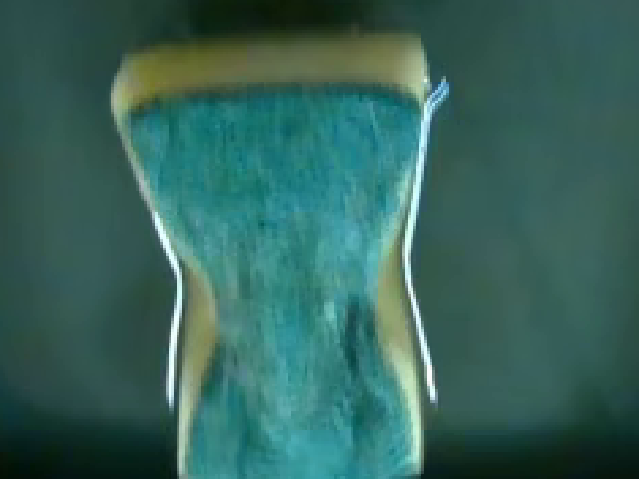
Query: Would you say the green tray near (553, 93) lies more than 7.8 centimetres from where the camera is? True or false?
Result: True.
Query: Would you say the sponge near (281, 268) lies more than 9 centimetres from where the camera is? True or false?
Result: True.
Query: Would you say the point at (343, 25) lies more than 7 centimetres from where the camera is? True or false?
Result: True.
Query: Would you say the point at (441, 213) lies more than 8 centimetres from where the camera is? True or false?
Result: True.
Query: Would you say the point at (352, 142) lies more than 11 centimetres from where the camera is? True or false?
Result: True.
